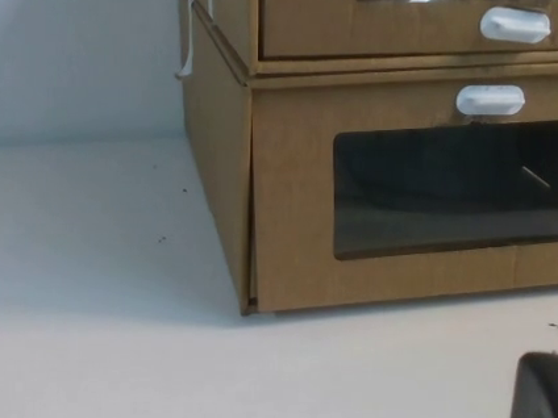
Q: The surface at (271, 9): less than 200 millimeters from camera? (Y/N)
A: N
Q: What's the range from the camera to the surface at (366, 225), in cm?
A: ~46.3 centimeters
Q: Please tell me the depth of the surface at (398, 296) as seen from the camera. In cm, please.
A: ~48.1 centimeters
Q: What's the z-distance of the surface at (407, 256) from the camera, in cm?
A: ~47.3 centimeters
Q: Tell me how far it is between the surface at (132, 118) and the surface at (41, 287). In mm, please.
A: ~289 millimeters
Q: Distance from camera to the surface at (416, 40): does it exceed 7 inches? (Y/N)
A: Y
